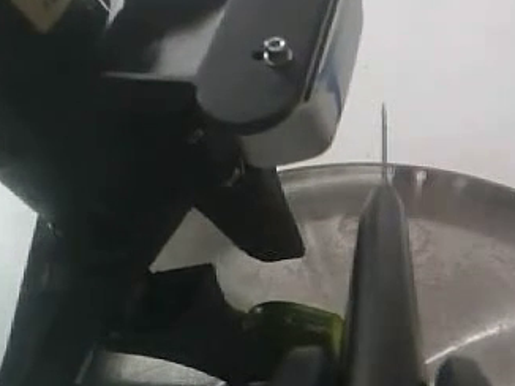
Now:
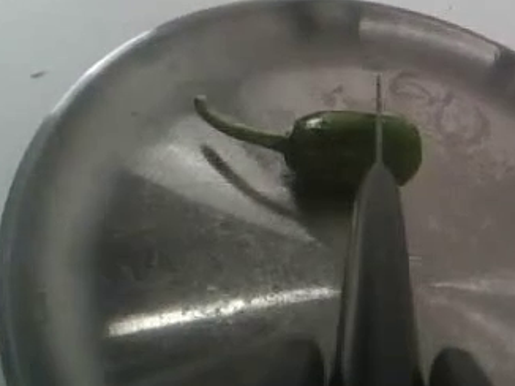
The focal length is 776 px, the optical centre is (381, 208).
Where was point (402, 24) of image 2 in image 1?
[334, 176]
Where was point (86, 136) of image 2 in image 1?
hidden
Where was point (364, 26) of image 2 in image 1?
[303, 187]
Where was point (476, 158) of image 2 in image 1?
[426, 265]
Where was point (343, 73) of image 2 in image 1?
hidden
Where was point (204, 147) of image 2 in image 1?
hidden
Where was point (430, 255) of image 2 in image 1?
hidden
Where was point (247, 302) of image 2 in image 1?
out of view
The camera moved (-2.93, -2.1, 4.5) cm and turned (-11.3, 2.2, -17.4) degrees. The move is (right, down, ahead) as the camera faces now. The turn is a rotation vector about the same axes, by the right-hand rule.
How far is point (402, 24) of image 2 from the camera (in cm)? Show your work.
Same point in image 1: (334, 176)
Lens distortion: small
With the camera's turn undone = (334, 176) rotated by (11.3, -2.2, 17.4) degrees = (338, 4)
Parallax in x = 338 - 402 = -64 px
Pixels from centre = 338 - 381 = -43 px
Depth = (focal length · move right - pixels from centre · move ahead) / parallax = (776 · (-2.93) - (-43) · 4.5) / (-64) = (-2273.68 - (-193.5)) / (-64) = -2080.18 / (-64) = 32.5 cm
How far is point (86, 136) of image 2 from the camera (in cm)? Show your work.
Same point in image 1: hidden, so can't triangulate
Depth ≈ 25.1 cm
